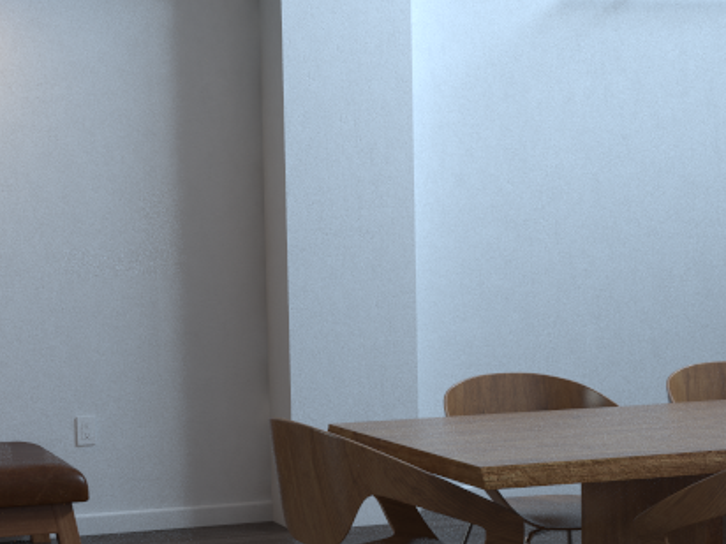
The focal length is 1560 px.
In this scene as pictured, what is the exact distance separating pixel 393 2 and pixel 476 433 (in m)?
3.26

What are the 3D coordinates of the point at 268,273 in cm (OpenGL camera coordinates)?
(-43, -1, -705)

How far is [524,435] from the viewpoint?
409cm

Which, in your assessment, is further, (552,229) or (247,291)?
(552,229)

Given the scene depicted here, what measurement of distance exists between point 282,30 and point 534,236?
1.65 metres

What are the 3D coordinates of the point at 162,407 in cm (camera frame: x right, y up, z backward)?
(-89, -60, -691)

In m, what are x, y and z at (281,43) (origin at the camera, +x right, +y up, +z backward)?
(-0.36, 0.98, -6.80)

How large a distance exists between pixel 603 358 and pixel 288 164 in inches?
77.0

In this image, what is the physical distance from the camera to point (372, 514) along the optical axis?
6.96 meters

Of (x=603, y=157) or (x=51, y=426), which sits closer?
(x=51, y=426)

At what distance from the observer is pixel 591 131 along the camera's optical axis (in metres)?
7.69

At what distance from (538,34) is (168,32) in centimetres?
180

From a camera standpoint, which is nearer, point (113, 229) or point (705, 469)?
point (705, 469)

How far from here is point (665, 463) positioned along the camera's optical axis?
12.1ft

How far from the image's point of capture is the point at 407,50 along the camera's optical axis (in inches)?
276

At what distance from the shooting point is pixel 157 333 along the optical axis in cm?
690

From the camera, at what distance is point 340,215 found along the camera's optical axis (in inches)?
271

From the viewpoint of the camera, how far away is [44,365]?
671 cm

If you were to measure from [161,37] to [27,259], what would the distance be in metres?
1.15

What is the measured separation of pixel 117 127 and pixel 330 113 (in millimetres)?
932

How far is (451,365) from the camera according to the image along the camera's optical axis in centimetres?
743

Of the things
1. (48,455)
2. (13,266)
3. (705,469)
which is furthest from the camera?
(13,266)

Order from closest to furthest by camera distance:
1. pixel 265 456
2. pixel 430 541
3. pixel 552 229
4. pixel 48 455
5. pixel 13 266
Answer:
pixel 430 541 → pixel 48 455 → pixel 13 266 → pixel 265 456 → pixel 552 229
